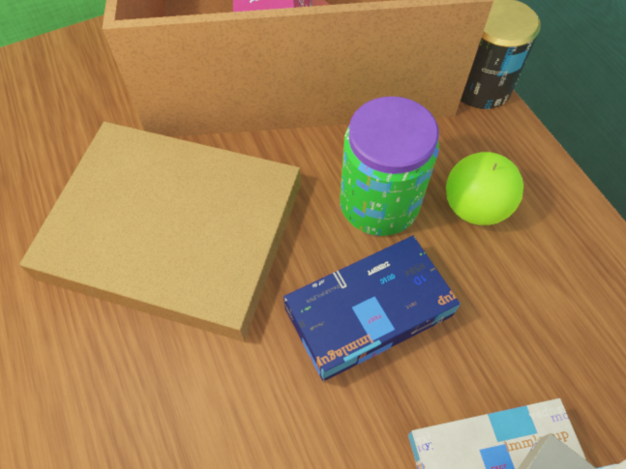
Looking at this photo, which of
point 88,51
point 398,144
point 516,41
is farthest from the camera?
point 88,51

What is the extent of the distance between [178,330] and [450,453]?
28.2 cm

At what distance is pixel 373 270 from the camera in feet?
1.83

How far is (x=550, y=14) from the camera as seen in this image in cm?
110.7

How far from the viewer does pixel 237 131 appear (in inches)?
26.99

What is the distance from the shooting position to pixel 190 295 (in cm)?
54.2

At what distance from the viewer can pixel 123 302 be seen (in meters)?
0.56

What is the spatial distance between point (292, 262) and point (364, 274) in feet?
0.28

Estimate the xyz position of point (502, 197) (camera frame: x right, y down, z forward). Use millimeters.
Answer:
(189, -37, 568)

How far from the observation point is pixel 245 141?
67.9 centimetres

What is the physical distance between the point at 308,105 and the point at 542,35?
2.378 ft

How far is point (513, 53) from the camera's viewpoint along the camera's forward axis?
61.6cm

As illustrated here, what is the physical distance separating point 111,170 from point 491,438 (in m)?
0.47

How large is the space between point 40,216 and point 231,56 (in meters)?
0.29

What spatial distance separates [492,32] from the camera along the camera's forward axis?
61.0cm

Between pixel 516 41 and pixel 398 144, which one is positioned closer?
pixel 398 144

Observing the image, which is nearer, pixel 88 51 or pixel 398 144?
pixel 398 144

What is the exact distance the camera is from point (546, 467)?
1.416 feet

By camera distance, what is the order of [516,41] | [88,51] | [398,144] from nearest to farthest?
[398,144]
[516,41]
[88,51]

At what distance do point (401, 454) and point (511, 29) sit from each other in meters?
0.45

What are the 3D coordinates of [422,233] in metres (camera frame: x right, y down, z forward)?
(0.120, -0.001, 0.618)

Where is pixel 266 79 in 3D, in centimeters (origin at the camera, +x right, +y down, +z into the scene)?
(-5.1, -17.0, 61.1)
